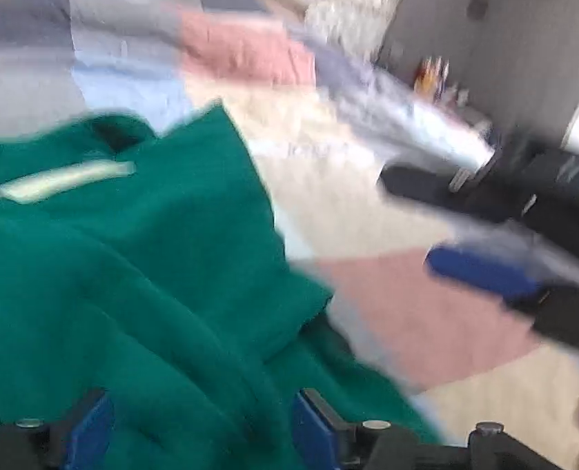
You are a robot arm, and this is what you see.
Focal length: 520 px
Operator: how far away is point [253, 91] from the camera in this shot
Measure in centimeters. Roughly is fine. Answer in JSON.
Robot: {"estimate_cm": 78}
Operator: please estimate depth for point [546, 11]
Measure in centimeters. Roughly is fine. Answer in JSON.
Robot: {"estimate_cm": 129}
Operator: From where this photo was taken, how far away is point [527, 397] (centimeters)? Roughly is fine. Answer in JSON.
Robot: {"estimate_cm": 40}
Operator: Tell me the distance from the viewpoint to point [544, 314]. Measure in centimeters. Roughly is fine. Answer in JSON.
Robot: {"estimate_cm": 21}
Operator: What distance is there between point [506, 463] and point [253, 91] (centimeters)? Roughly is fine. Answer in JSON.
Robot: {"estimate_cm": 75}
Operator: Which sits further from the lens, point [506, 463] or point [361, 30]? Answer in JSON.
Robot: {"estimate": "point [361, 30]"}
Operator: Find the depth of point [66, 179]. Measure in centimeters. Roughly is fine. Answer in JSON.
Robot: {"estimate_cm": 32}
